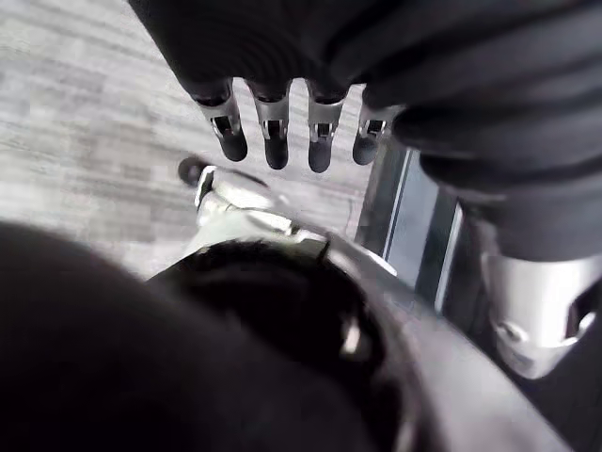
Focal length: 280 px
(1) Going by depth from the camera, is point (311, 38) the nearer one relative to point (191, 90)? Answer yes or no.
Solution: Yes
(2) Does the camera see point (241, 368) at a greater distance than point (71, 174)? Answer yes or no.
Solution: No
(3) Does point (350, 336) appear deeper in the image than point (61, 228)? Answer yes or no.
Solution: No
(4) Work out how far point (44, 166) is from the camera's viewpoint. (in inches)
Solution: 19 inches
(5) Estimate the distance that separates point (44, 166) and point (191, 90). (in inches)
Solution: 22 inches
